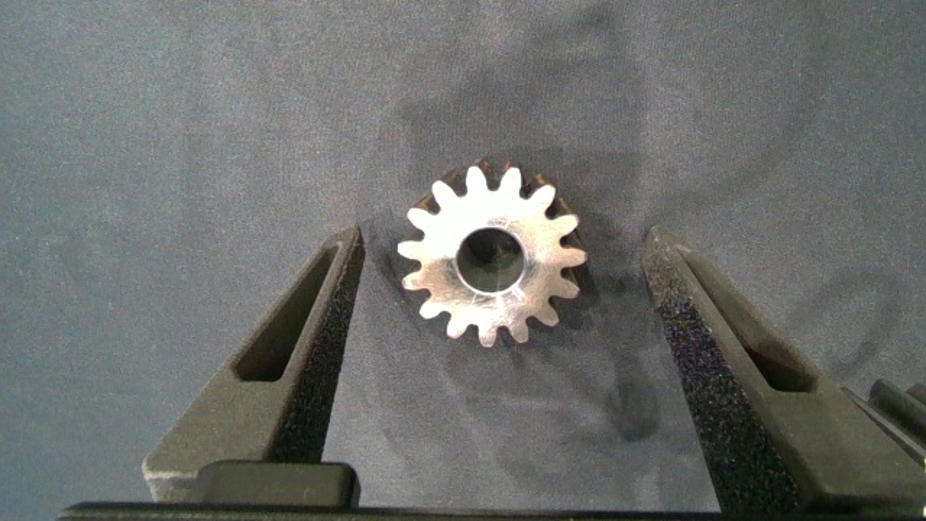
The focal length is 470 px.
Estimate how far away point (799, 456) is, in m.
0.065
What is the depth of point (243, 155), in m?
0.124
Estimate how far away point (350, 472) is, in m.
0.061
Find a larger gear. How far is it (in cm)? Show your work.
Pixel: (494, 258)
Opposite edges: (481, 170), (501, 326)
Size in the image = √((501 - 481)² + (326 - 170)²) = 157 px
Actual size ≈ 3.7 cm
Distance from the camera = focal length · actual size / size in the image = 470 · 3.7 / 157 = 11.1 cm
